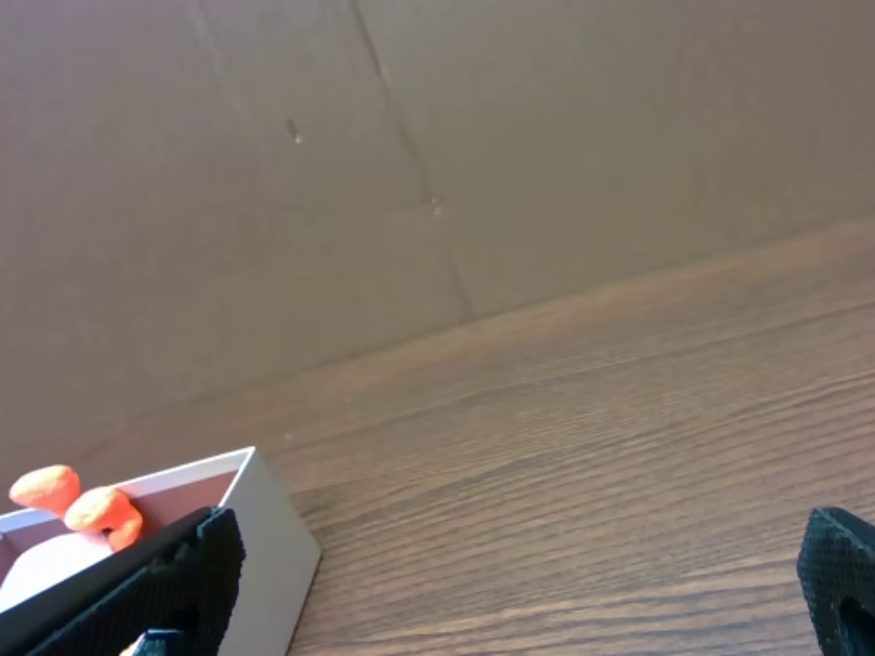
Query: Would you need to slide right to line up with the orange toy at (99, 511)? Answer yes or no.
Result: No.
Query: How far should I advance the hand so its fingertips are level with the orange toy at (99, 511), in cm?
Result: 19.0 cm.
